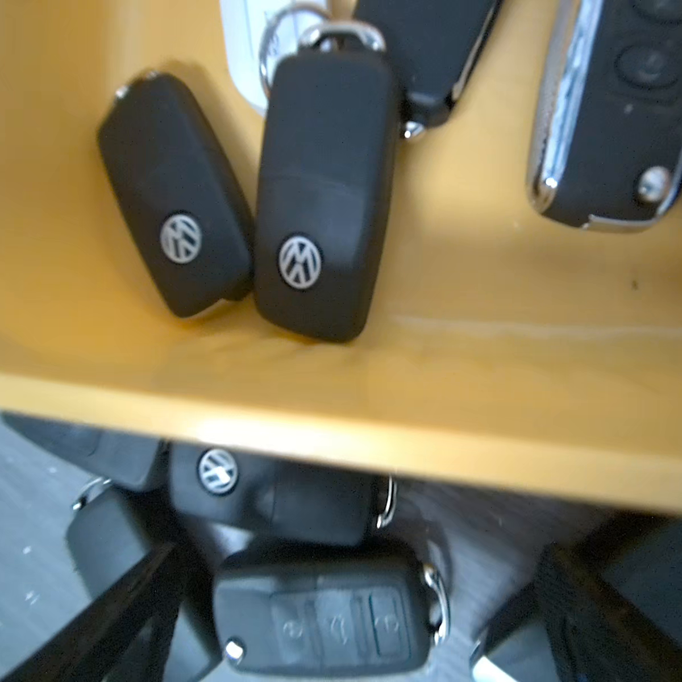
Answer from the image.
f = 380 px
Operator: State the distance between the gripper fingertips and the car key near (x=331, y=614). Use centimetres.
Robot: 2.2 centimetres
